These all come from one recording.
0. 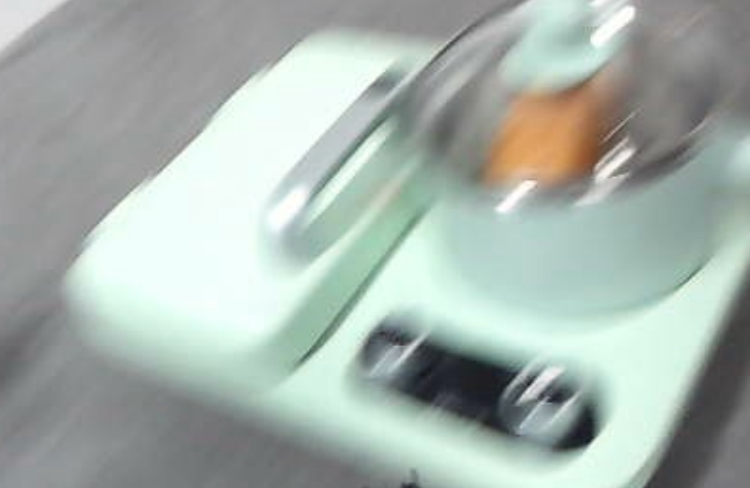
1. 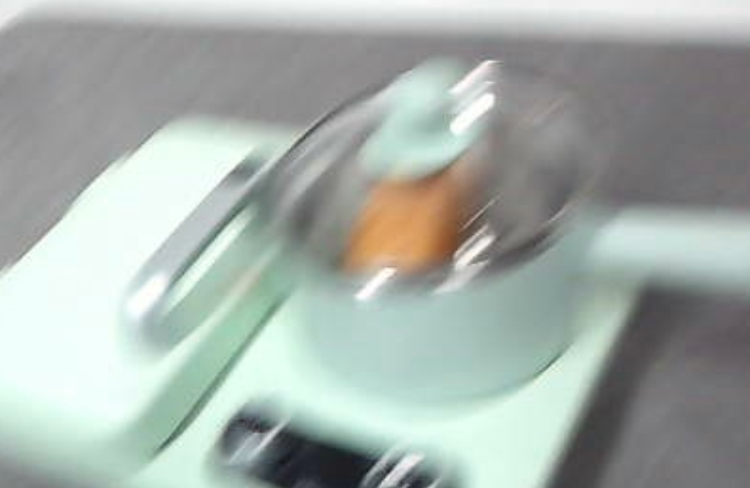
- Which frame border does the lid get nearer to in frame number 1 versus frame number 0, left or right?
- left
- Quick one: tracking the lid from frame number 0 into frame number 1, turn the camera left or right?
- left
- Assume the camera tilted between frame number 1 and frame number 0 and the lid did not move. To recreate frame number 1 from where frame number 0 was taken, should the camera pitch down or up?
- up
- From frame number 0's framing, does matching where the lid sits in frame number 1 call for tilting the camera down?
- no
